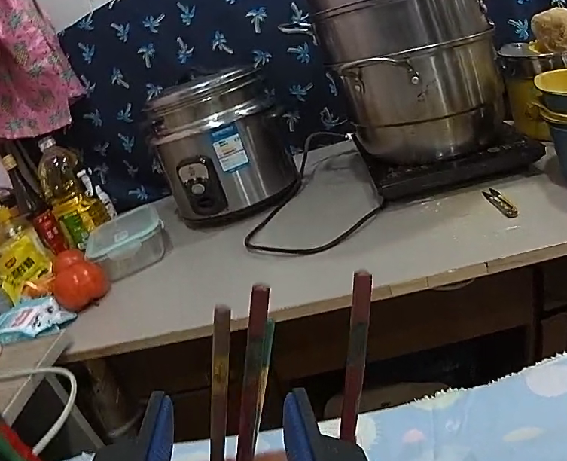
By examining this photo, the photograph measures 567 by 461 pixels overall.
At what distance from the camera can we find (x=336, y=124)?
110.1 cm

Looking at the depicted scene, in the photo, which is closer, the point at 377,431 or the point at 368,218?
the point at 377,431

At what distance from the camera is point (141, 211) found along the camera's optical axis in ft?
2.93

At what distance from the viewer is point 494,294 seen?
630mm

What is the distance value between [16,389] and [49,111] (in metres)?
0.73

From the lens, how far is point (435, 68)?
61.3cm

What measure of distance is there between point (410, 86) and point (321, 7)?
0.18 m

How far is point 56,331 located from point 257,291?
21.33 inches

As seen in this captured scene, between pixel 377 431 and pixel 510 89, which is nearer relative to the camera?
pixel 377 431

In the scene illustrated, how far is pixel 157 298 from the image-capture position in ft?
2.19

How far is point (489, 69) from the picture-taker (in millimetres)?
640

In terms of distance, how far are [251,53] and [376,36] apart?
1.448 ft

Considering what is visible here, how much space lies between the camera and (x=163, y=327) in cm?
58.6

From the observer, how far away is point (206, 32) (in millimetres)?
968

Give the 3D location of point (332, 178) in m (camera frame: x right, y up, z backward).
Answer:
(0.095, 0.101, -0.902)

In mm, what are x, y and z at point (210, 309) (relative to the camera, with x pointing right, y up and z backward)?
(-93, -101, -589)

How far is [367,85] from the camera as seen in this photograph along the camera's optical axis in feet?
2.16

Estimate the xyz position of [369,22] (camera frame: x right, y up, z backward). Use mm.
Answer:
(126, 295, -610)

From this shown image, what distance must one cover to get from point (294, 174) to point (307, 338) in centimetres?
34.6

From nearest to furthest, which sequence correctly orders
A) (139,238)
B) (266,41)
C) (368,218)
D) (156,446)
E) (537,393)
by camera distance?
(156,446) < (537,393) < (368,218) < (139,238) < (266,41)

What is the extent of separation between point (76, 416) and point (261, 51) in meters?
0.82

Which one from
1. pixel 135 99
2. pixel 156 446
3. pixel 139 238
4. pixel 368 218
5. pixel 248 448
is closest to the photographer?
pixel 156 446

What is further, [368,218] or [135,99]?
[135,99]
